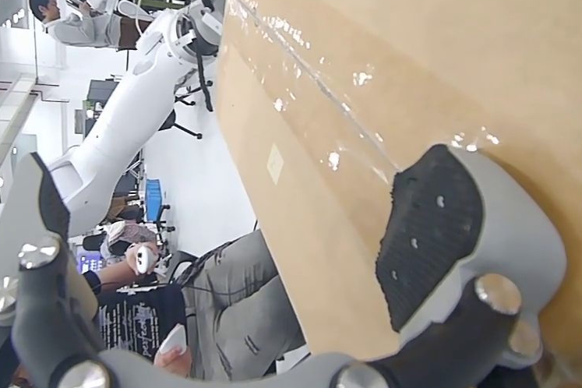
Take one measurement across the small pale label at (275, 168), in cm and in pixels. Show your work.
Actual span ≈ 2.4 cm
Edges: (275, 145), (275, 184)
Span in the image = 184 − 145 = 39 px
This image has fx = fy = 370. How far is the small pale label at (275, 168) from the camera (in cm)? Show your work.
Depth = focal length × actual span ÷ span in the image = 370 × 2.4 ÷ 39 = 22.8 cm
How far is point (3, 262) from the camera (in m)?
0.09
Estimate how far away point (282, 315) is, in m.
0.91
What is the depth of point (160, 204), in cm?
458.2
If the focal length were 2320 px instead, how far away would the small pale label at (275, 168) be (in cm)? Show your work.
Depth = focal length × actual span ÷ span in the image = 2320 × 2.4 ÷ 39 = 142.8 cm
